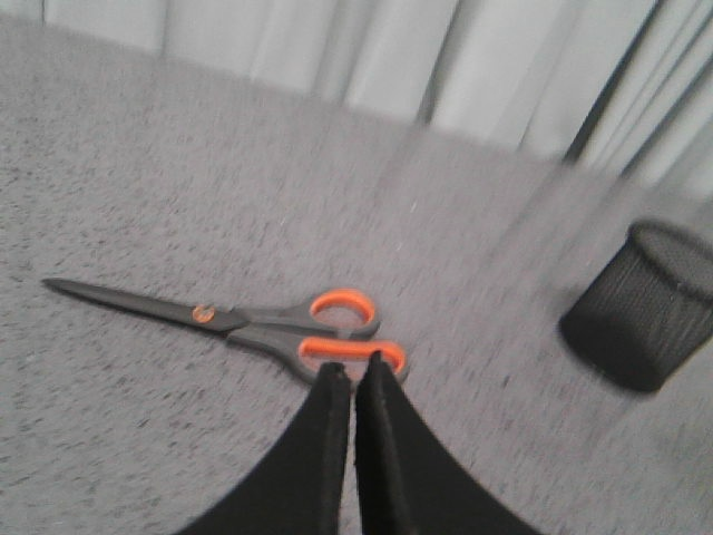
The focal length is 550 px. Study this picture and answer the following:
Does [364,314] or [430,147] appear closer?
[364,314]

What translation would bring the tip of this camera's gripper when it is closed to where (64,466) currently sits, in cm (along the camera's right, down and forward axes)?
(-11.6, 5.5, 10.3)

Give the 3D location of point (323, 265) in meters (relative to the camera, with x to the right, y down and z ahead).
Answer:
(-0.023, 0.014, 0.378)

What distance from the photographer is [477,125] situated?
676mm

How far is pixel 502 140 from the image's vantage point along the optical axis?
27.29 inches

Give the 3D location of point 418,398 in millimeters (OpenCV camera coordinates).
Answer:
(35, 88, 316)

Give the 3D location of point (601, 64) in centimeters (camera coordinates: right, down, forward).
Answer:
(30.3, -22.5, 68.9)

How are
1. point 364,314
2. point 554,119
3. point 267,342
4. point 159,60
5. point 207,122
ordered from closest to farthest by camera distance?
point 267,342
point 364,314
point 207,122
point 159,60
point 554,119

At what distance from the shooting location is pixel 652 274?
1.139 ft

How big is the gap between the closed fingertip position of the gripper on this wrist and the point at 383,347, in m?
0.210

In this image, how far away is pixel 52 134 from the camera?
1.244 ft

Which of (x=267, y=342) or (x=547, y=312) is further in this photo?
(x=547, y=312)

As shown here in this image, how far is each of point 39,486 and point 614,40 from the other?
2.347 ft

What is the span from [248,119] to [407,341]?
0.269 metres

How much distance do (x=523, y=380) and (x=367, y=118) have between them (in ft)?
1.161

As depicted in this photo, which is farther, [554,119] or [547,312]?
[554,119]

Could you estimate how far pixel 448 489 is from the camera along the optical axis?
0.070m

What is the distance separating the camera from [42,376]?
0.803 ft

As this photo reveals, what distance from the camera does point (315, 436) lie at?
83mm

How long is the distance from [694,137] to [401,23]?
0.470 meters

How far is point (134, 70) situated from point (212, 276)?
264 millimetres

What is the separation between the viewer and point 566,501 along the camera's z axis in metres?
0.298

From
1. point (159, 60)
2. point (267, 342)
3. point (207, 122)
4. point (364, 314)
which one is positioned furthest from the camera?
point (159, 60)

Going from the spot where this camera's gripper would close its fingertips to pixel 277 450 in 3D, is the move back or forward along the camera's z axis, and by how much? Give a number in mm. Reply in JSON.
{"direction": "back", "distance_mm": 38}

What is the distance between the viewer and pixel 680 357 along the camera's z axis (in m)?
0.358

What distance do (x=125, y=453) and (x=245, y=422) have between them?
0.176 ft

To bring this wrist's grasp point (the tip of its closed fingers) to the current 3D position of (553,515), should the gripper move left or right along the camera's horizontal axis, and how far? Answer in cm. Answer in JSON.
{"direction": "right", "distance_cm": 10.2}
